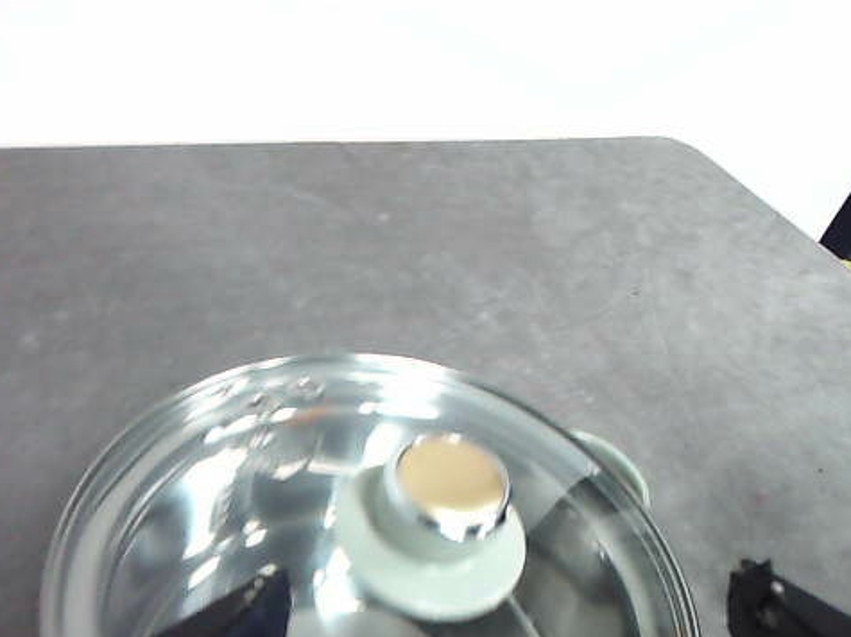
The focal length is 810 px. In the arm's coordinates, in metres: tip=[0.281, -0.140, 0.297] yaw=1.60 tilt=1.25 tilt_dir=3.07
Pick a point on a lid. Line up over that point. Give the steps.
Lid: at (375, 589)
Spot straight below the gripper: below the picture
Offset right in the picture ≈ -0.013 m
Offset up in the picture ≈ 0.086 m
Picture right, in the arm's axes = (cos(yaw), sin(yaw)) = (cos(1.60), sin(1.60)) = (-0.029, 1.000)
Picture up, in the arm's axes = (-sin(yaw), cos(yaw)) = (-1.000, -0.029)
Move = offset right · picture right + offset up · picture up = -0.013 · (-0.029, 1.000) + 0.086 · (-1.000, -0.029) = (-0.086, -0.015) m
Target = tip + move = (0.281, -0.140) + (-0.086, -0.015) = (0.195, -0.155) m
Distance to move = √((-0.086)² + (-0.015)²) = 0.087 m
Lined up before the move (within 0.02 m)? 0.087 ≥ 0.02, so no
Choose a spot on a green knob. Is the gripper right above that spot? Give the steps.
Green knob: at (446, 507)
Spot straight below the gripper: below the picture
Offset right in the picture ≈ 0.002 m
Offset up in the picture ≈ 0.101 m
Picture right, in the arm's axes = (cos(yaw), sin(yaw)) = (cos(1.60), sin(1.60)) = (-0.029, 1.000)
Picture up, in the arm's axes = (-sin(yaw), cos(yaw)) = (-1.000, -0.029)
Move = offset right · picture right + offset up · picture up = 0.002 · (-0.029, 1.000) + 0.101 · (-1.000, -0.029) = (-0.101, -0.001) m
Target = tip + move = (0.281, -0.140) + (-0.101, -0.001) = (0.180, -0.141) m
Distance to move = √((-0.101)² + (-0.001)²) = 0.101 m
Lined up (within 0.02 m)? 0.101 ≥ 0.02, so no
